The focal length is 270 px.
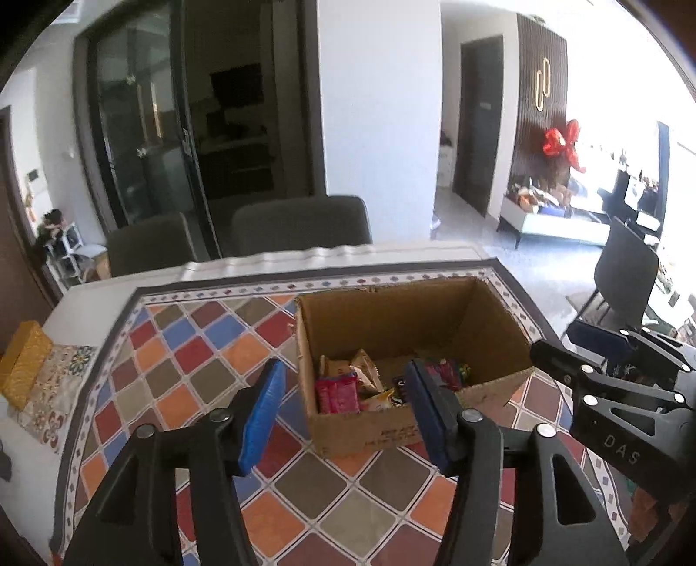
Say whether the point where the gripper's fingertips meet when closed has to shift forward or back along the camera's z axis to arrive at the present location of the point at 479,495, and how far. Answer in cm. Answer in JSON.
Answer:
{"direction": "back", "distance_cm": 8.3}

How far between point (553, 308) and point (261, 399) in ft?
6.738

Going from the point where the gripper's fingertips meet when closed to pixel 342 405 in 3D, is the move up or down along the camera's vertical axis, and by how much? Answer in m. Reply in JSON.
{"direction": "down", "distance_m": 0.094}

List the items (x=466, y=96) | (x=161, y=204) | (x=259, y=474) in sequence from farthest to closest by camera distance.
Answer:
1. (x=466, y=96)
2. (x=161, y=204)
3. (x=259, y=474)

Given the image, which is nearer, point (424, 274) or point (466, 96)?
point (424, 274)

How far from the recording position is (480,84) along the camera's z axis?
203.9 centimetres

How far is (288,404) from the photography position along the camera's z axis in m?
0.350

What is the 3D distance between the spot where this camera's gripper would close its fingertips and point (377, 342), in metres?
0.241

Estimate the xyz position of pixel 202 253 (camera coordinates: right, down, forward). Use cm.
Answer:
(-92.8, -28.2, 156.6)

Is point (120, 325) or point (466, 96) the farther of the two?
point (466, 96)

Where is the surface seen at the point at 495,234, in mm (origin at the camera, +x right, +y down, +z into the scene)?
(1480, -604, 2275)

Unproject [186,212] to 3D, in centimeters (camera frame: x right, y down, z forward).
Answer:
(-98.2, -51.8, 139.7)

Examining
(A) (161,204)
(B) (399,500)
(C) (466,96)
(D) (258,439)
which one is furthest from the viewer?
(C) (466,96)

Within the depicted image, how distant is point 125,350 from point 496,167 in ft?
9.729

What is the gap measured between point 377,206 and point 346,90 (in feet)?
2.118

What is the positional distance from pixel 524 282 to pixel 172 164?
2515mm

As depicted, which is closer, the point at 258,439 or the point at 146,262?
the point at 258,439

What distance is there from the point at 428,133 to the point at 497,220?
5.326ft

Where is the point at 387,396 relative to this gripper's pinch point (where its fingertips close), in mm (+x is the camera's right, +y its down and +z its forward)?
(54, 89, 183)

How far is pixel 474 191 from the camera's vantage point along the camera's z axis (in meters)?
2.805

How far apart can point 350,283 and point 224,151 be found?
121.59 inches

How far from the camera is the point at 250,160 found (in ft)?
9.169

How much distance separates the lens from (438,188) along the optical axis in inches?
129.11

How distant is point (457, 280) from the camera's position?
1.022ft

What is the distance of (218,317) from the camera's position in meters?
0.488

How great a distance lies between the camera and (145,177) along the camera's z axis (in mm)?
1194

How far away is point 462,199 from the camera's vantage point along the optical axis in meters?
2.995
